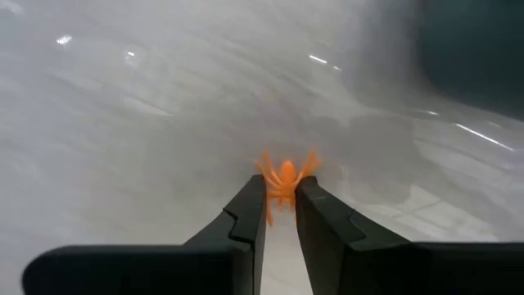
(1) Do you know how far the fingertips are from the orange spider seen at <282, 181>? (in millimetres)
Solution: 5
